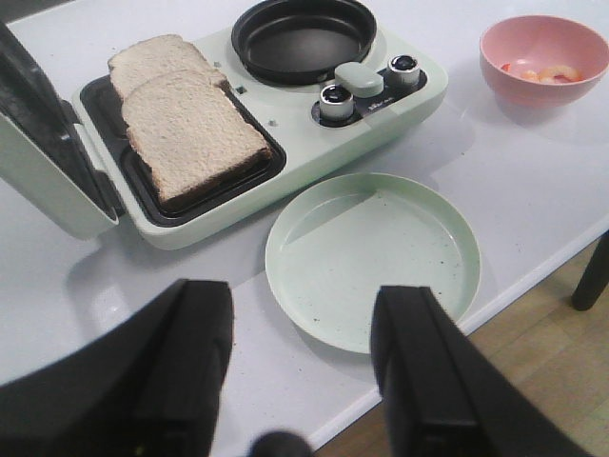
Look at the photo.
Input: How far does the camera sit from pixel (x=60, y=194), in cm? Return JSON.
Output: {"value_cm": 30.8}
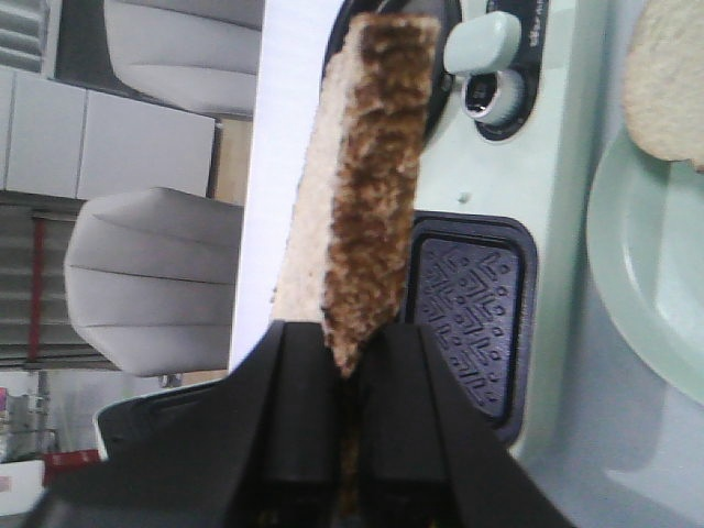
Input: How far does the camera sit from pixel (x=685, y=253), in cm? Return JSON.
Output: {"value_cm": 28.7}
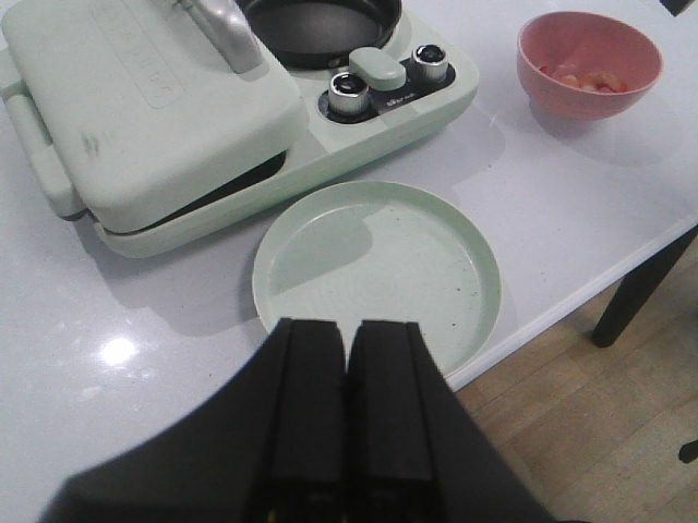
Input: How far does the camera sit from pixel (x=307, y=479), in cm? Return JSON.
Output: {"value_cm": 7.1}
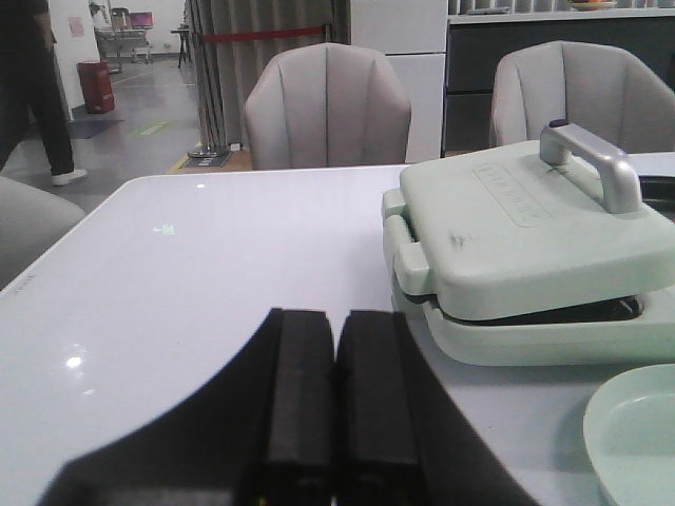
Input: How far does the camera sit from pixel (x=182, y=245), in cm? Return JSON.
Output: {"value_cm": 64.7}
